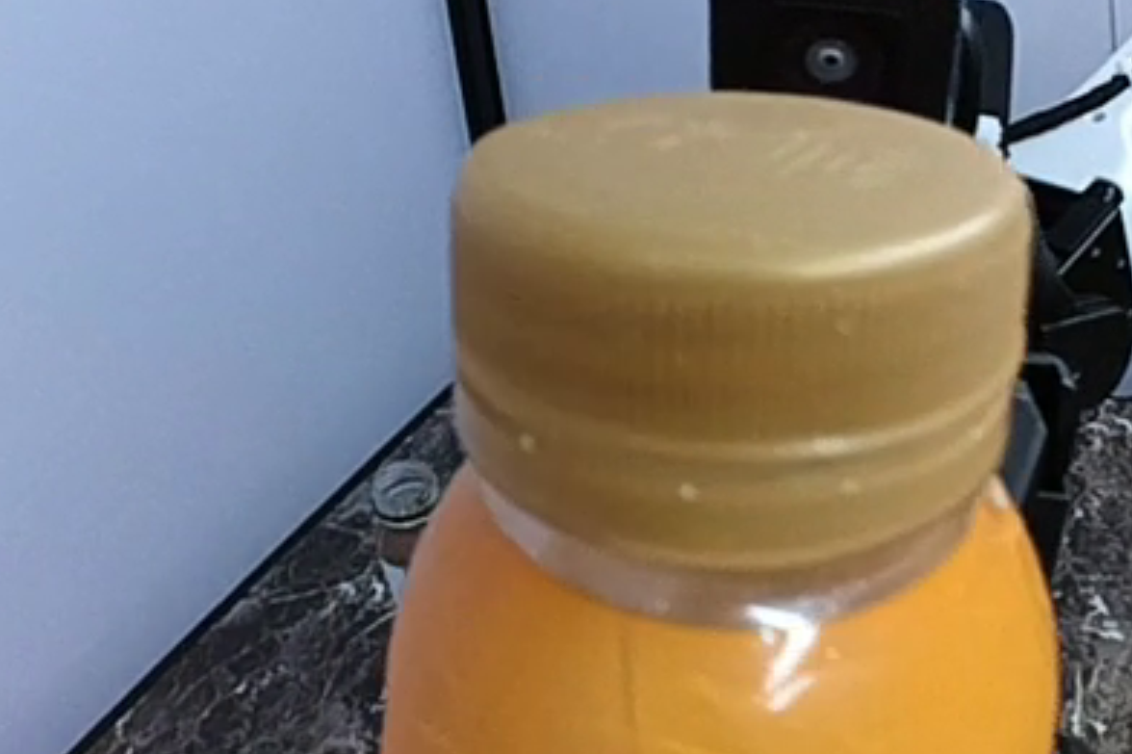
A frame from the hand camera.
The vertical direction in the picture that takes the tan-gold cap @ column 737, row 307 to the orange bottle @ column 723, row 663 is down.
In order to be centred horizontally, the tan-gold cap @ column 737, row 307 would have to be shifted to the left.
